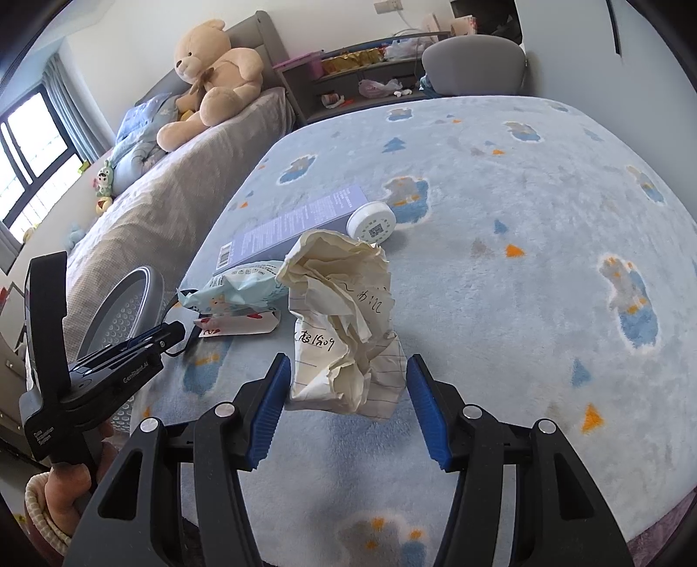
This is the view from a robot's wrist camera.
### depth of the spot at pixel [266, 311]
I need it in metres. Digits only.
0.195

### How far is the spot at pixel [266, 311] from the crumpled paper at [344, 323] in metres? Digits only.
0.112

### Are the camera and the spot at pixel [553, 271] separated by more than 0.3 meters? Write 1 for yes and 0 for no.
0

